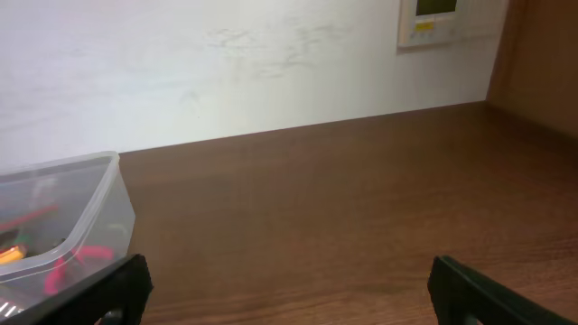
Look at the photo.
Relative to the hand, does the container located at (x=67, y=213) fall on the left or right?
The answer is left.
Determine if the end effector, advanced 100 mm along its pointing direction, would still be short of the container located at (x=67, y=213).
Yes.
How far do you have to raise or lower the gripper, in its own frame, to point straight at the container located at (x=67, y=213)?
Shift 151 mm down.
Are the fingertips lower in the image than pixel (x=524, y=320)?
No.
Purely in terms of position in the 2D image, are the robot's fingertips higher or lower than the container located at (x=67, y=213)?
In the 2D image, the robot's fingertips appear lower than the container located at (x=67, y=213).
